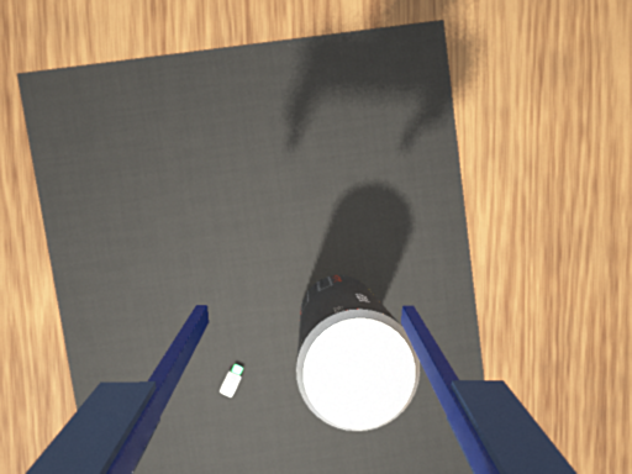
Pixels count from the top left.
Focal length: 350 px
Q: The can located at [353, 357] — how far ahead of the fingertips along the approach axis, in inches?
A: 0.8 in
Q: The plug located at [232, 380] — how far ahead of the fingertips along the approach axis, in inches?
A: 4.6 in
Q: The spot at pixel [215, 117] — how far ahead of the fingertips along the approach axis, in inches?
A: 6.9 in
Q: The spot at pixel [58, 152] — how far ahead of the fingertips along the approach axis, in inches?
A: 6.6 in
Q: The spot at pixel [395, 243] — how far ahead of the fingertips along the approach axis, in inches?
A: 5.9 in
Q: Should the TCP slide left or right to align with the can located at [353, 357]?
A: right
